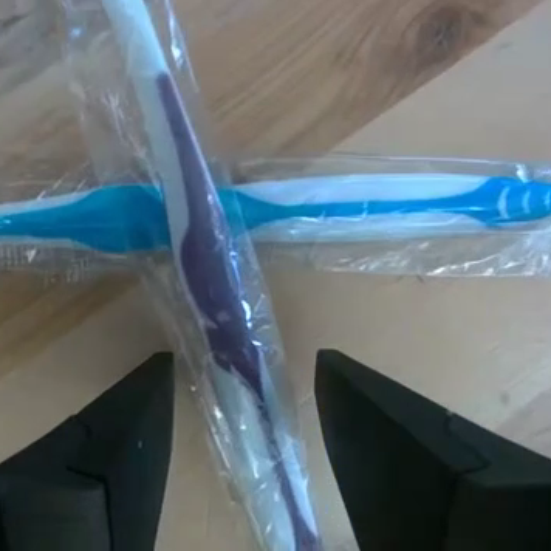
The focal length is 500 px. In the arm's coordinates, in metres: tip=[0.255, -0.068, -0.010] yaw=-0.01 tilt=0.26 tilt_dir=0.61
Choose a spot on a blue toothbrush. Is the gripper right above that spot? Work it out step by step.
Blue toothbrush: pixel (93, 222)
Going straight down, the gripper lands at: (250, 364)
Gap right in the image ≈ -0.031 m
Gap up in the image ≈ 0.033 m
Image right, in the arm's axes = (cos(yaw), sin(yaw)) = (cos(-0.01), sin(-0.01)) = (1.000, -0.010)
Image up, in the arm's axes = (-sin(yaw), cos(yaw)) = (0.010, 1.000)
Move = gap right × image right + gap up × image up = -0.031 × (1.000, -0.010) + 0.033 × (0.010, 1.000) = (-0.031, 0.033) m
Target = tip + move = (0.255, -0.068) + (-0.031, 0.033) = (0.224, -0.035) m
Length of the move = √((-0.031)² + 0.033²) = 0.045 m
Lined up (within 0.02 m)? 0.045 ≥ 0.02, so no
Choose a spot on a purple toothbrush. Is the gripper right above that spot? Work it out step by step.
Purple toothbrush: pixel (209, 265)
Going straight down, the gripper lands at: (250, 364)
Gap right in the image ≈ -0.011 m
Gap up in the image ≈ 0.025 m
Image right, in the arm's axes = (cos(yaw), sin(yaw)) = (cos(-0.01), sin(-0.01)) = (1.000, -0.010)
Image up, in the arm's axes = (-sin(yaw), cos(yaw)) = (0.010, 1.000)
Move = gap right × image right + gap up × image up = -0.011 × (1.000, -0.010) + 0.025 × (0.010, 1.000) = (-0.011, 0.025) m
Target = tip + move = (0.255, -0.068) + (-0.011, 0.025) = (0.244, -0.043) m
Length of the move = √((-0.011)² + 0.025²) = 0.027 m
Lined up (within 0.02 m)? 0.027 ≥ 0.02, so no
